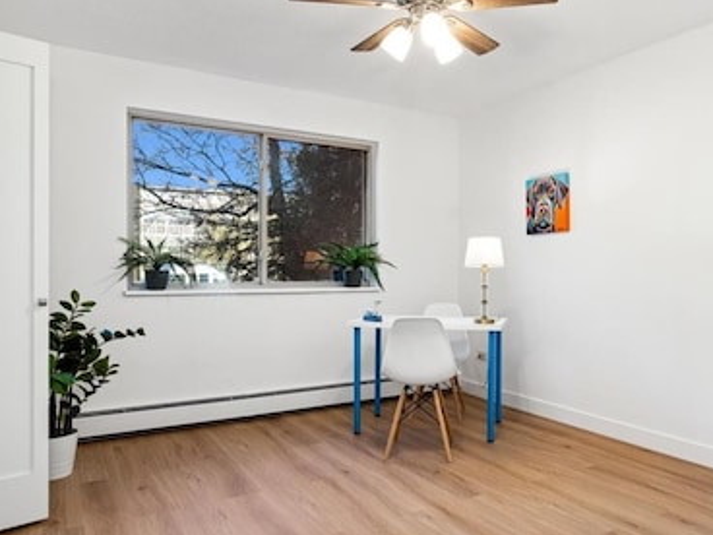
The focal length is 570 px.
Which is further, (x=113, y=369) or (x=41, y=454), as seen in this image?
(x=113, y=369)

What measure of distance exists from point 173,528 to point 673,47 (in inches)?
142

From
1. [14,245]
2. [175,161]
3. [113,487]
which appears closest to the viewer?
[14,245]

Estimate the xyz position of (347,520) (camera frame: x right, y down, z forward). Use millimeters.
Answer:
(-24, 1098, 2484)

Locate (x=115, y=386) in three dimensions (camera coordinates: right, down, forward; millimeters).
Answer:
(-1518, 777, 3983)

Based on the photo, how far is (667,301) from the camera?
10.4 ft

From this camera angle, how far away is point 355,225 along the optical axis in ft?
16.0

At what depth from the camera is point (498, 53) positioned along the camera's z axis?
3.57 meters

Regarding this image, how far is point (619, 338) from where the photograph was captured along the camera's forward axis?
11.4 ft

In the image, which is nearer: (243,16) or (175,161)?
(243,16)

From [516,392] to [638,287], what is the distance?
1398mm

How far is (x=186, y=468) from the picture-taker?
10.8 feet

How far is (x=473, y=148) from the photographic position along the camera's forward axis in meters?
4.89

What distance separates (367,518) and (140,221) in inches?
106

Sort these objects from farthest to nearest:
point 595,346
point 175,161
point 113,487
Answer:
point 175,161, point 595,346, point 113,487

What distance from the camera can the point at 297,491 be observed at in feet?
9.35

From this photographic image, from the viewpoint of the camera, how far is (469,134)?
4949 mm

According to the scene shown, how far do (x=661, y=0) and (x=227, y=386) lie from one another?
365cm

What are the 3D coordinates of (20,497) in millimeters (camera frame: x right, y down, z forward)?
(-1351, 949, 2584)

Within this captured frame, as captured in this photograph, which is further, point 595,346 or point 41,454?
point 595,346

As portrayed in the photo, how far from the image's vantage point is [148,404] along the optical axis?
4036 mm

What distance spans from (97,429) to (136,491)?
107 cm

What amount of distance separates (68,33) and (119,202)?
1.02 meters
